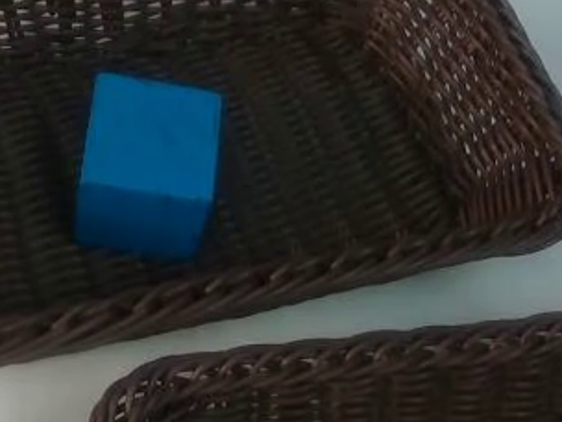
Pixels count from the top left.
Q: Pixel (x=341, y=143) is how far from the camera? Measure in inches. Reply in plain English.
A: From where the picture was taken, pixel (x=341, y=143) is about 20.2 inches away.
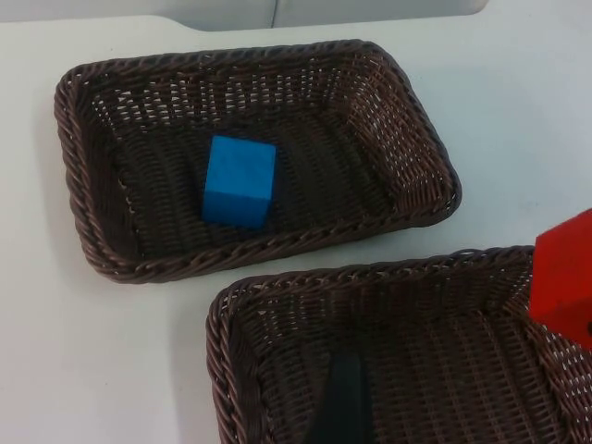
Q: Pixel (x=406, y=231) is how far from the camera? Measure in inches. Reply in plain English.
A: From where the picture was taken, pixel (x=406, y=231) is about 20.1 inches away.
